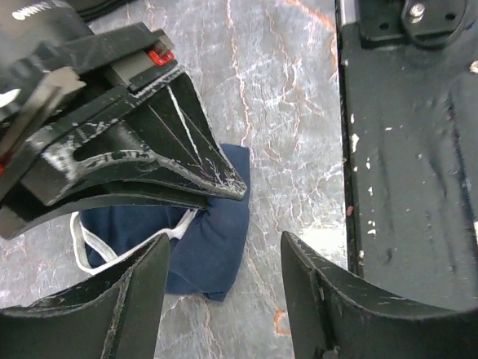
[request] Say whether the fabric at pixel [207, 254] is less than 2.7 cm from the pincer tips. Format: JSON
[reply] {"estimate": false}
